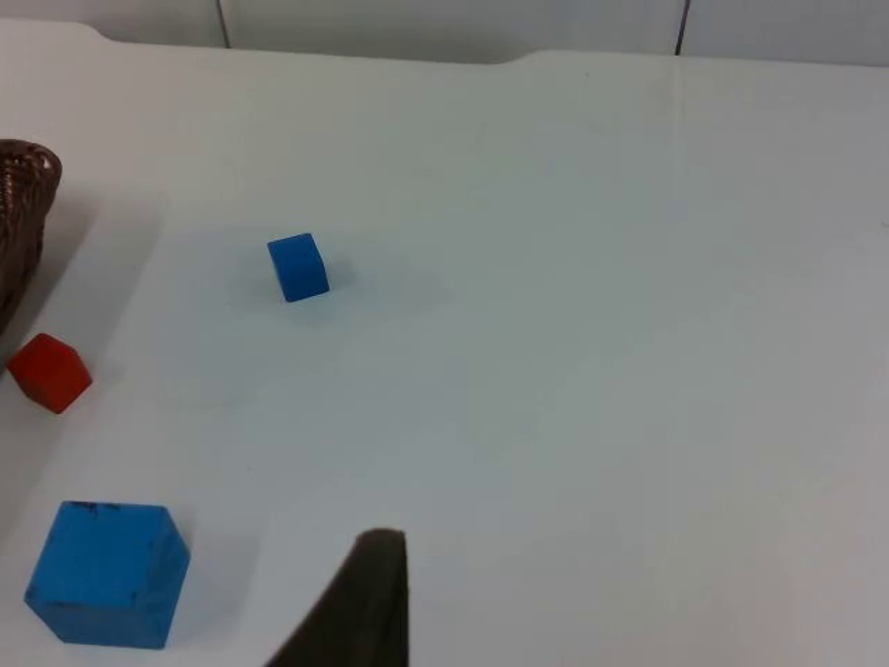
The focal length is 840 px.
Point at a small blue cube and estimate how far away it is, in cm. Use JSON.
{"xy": [299, 268], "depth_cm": 52.6}
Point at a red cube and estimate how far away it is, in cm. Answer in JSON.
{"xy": [52, 373], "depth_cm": 47.4}
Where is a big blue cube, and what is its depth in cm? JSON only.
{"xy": [106, 573], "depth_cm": 37.3}
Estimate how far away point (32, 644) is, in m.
0.401
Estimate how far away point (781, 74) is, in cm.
69.5
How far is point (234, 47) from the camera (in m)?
0.775
